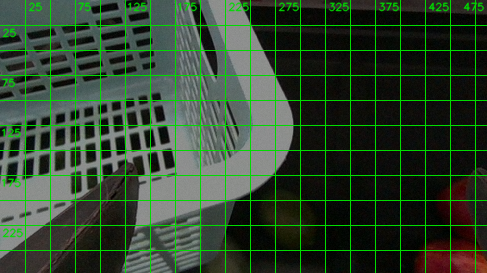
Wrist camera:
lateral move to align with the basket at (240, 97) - 0.02 metres left
